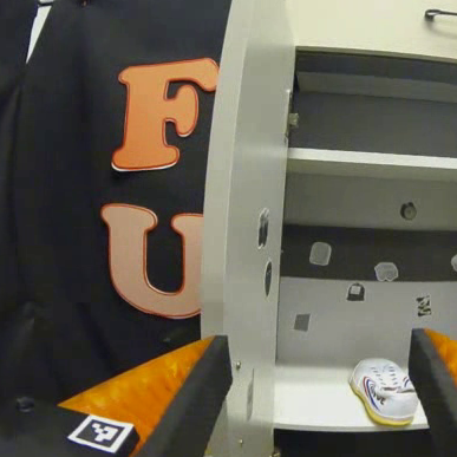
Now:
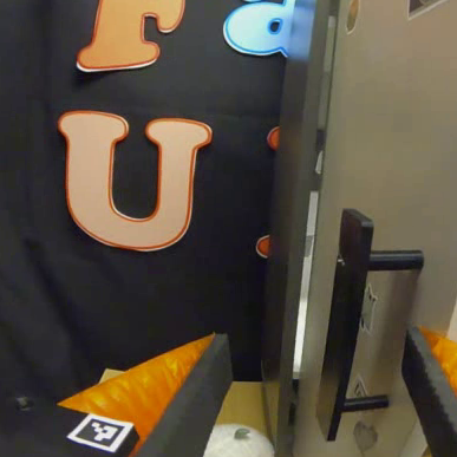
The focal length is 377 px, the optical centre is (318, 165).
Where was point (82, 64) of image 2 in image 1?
[116, 164]
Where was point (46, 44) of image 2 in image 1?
[86, 138]
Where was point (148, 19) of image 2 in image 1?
[168, 124]
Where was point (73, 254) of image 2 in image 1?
[118, 316]
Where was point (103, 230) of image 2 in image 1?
[141, 300]
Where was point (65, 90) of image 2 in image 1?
[104, 183]
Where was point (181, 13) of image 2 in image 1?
[195, 118]
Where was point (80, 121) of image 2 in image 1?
[118, 212]
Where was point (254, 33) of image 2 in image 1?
hidden
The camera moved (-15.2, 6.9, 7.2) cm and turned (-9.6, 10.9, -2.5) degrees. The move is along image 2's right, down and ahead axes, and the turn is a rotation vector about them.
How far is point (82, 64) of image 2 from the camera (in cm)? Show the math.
In image 1: (116, 164)
Lens distortion: too large to triangulate
Depth by eye ≈ 62.6 cm
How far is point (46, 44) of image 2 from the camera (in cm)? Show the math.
In image 1: (86, 138)
Lens distortion: too large to triangulate
Depth by eye ≈ 60.2 cm
